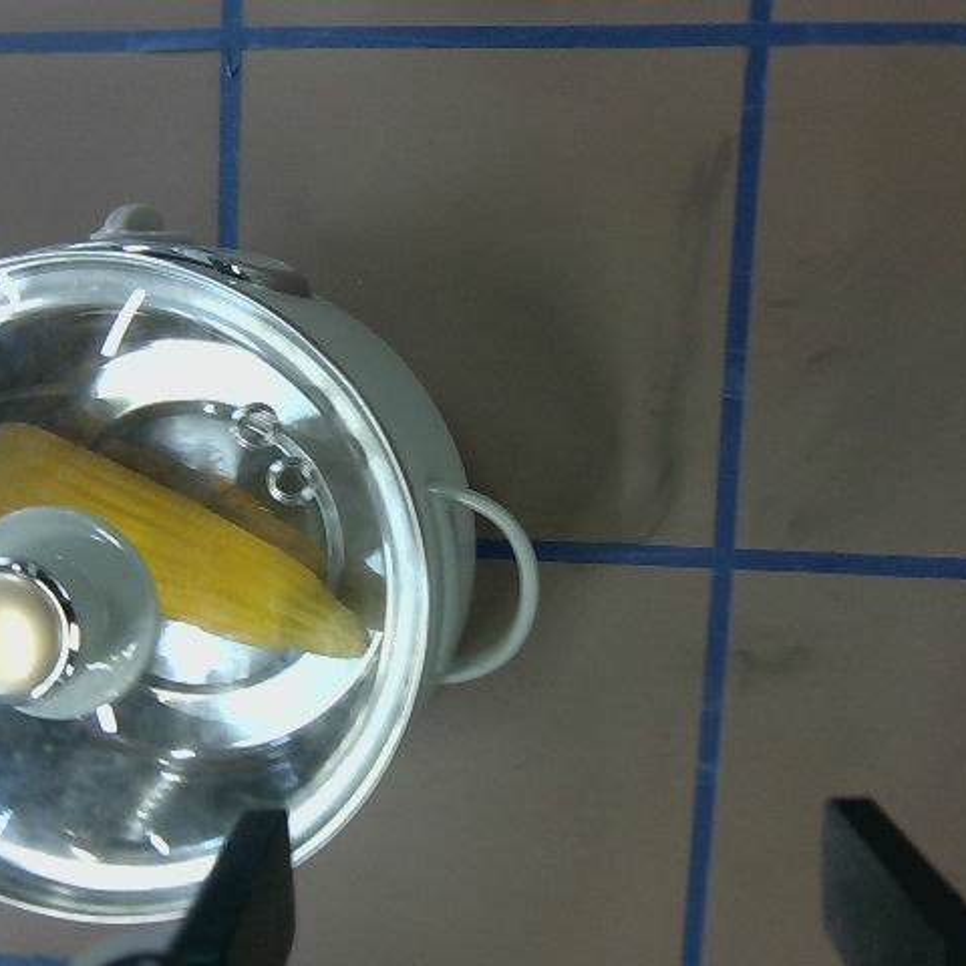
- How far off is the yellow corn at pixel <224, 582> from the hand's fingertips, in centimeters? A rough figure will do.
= 23
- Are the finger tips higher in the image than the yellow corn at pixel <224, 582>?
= no
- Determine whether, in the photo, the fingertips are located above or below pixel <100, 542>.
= below
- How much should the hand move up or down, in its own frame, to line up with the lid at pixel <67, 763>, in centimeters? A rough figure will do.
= down: 7
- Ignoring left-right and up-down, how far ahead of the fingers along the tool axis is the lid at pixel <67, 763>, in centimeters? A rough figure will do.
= 20
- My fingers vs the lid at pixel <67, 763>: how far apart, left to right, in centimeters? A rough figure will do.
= left: 18
